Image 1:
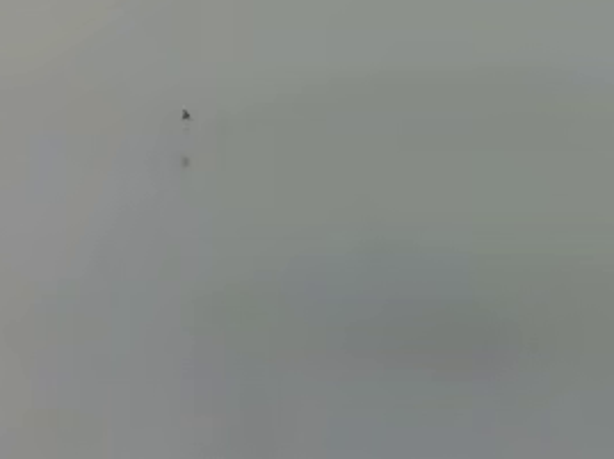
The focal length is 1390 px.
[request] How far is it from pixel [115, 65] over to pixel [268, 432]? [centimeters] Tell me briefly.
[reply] 17.1 cm
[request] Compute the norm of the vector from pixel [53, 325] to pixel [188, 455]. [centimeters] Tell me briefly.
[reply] Looks like 7.4 cm.
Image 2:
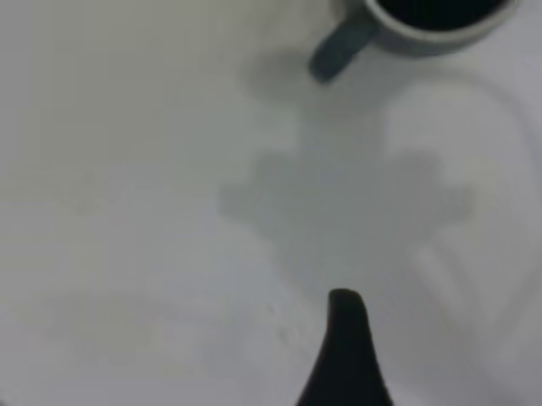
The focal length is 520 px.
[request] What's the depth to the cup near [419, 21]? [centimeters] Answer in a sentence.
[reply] The depth is 30.9 cm.
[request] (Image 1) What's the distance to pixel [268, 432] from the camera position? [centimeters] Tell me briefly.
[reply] About 50.3 cm.
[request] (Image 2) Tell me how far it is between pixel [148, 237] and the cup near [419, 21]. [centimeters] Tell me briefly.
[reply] About 23.3 cm.
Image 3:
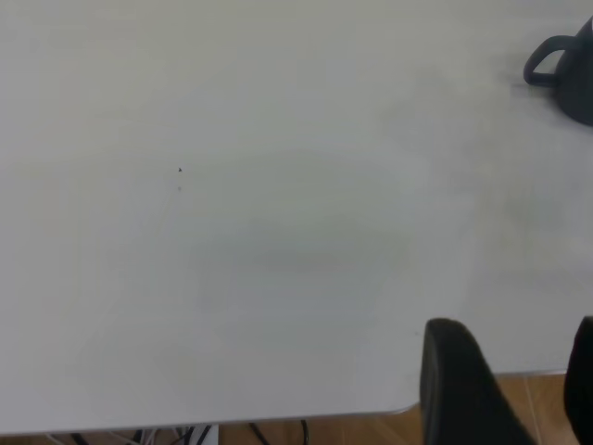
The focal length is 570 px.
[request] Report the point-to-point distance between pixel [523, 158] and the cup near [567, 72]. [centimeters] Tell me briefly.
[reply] About 9.0 cm, straight-line.
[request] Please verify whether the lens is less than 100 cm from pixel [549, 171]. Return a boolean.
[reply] True
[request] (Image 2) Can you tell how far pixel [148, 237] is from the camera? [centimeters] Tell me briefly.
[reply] Estimated at 38.1 cm.
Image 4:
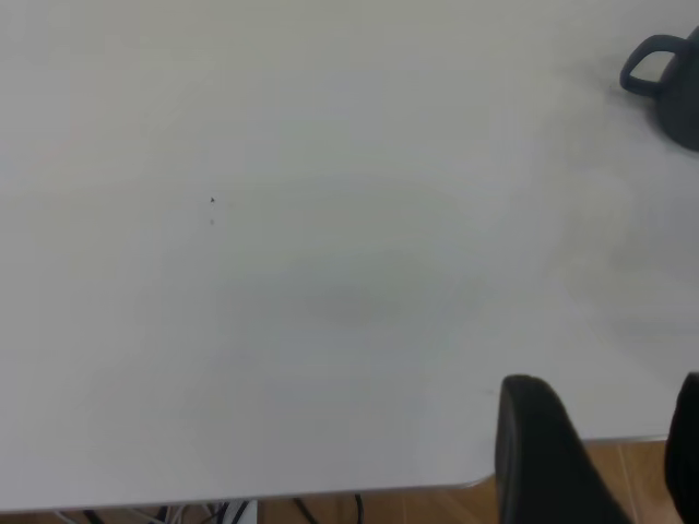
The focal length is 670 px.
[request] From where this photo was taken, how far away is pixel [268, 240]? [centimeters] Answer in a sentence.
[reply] That's 53.8 cm.
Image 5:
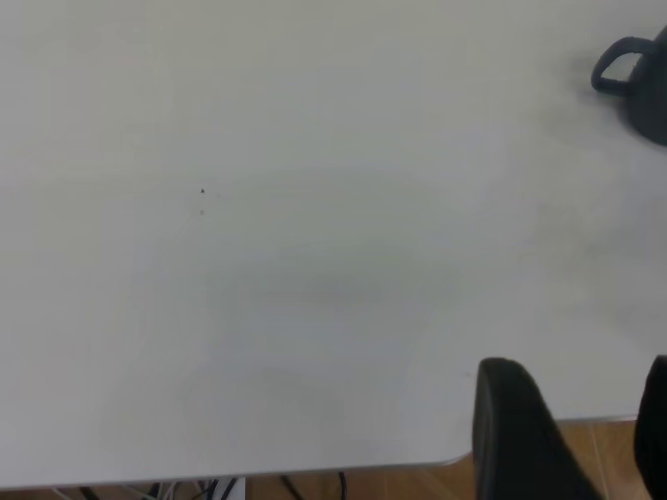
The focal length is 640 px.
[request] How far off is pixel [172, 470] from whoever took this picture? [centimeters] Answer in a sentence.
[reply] That's 45.7 cm.
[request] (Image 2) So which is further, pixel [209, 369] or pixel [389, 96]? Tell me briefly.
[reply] Pixel [209, 369].
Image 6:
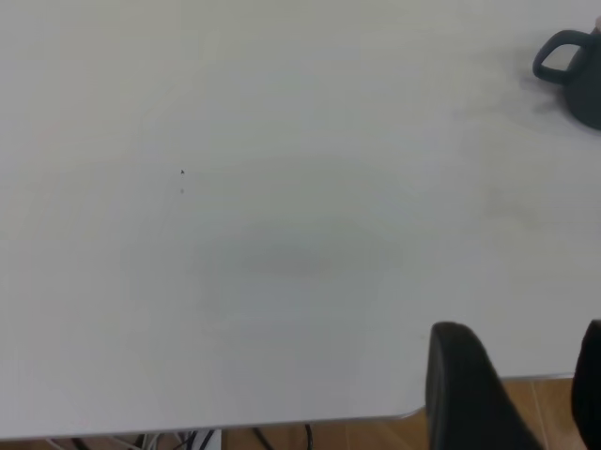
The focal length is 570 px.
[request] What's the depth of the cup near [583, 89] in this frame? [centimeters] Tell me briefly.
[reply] About 54.7 cm from the camera.
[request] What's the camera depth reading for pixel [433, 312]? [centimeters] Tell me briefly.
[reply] Maybe 49.2 cm.
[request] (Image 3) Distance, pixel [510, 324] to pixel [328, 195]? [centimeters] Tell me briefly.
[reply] Approximately 19.7 cm.
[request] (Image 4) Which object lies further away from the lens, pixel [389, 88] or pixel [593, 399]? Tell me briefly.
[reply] Pixel [389, 88].
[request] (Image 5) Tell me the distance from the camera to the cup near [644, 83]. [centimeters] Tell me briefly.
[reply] Close to 54.1 cm.
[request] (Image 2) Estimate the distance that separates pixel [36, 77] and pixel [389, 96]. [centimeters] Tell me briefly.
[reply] Approximately 24.0 cm.
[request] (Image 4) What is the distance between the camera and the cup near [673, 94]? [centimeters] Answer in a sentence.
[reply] It's 54.6 cm away.
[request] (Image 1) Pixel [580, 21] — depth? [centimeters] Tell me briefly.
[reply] Depth: 56.3 cm.
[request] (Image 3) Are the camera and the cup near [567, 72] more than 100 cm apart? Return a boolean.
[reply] False
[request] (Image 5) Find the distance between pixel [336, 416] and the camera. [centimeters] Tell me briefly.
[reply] 47.1 cm.
